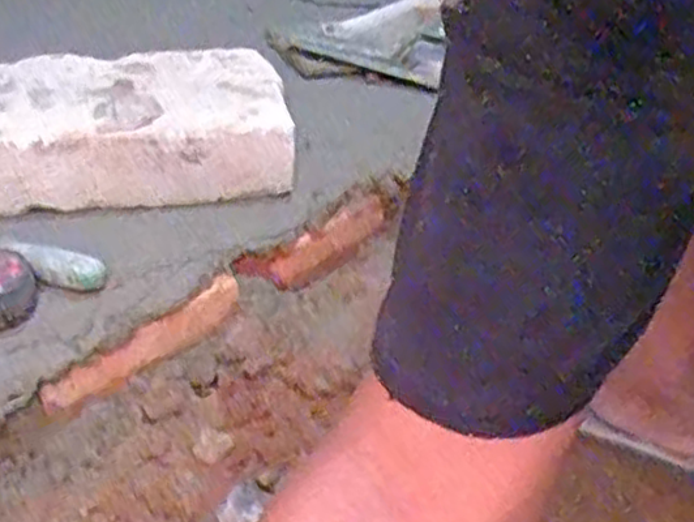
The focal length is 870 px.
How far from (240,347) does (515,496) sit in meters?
0.441

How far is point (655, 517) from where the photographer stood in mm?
620

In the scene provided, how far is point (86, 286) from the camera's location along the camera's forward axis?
66.3 centimetres

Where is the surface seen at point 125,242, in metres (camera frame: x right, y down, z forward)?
(-0.198, -0.017, 0.767)

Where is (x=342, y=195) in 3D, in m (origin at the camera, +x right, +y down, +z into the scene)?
(-0.005, -0.063, 0.832)

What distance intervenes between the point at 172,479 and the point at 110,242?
0.784 feet

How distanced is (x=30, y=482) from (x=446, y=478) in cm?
39.6

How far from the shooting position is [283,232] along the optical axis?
78.8 centimetres

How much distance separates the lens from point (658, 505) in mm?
627

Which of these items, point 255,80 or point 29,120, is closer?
point 29,120

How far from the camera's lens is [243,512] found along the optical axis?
0.554m

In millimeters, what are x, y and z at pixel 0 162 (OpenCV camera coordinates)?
(-293, -84, 721)

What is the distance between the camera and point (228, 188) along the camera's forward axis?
790mm

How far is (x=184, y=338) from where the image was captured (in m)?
0.706

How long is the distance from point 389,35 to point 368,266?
393 millimetres

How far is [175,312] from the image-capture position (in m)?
0.694

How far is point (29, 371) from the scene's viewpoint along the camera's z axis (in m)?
0.614

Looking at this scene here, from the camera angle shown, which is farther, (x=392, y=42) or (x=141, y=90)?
(x=392, y=42)

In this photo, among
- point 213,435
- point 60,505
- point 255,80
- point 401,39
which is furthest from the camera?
point 401,39

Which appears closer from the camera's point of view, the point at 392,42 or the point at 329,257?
the point at 329,257

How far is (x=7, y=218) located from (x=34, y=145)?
73 millimetres

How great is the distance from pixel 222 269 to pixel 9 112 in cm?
24.6

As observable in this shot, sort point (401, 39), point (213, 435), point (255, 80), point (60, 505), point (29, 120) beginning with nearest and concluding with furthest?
1. point (60, 505)
2. point (213, 435)
3. point (29, 120)
4. point (255, 80)
5. point (401, 39)
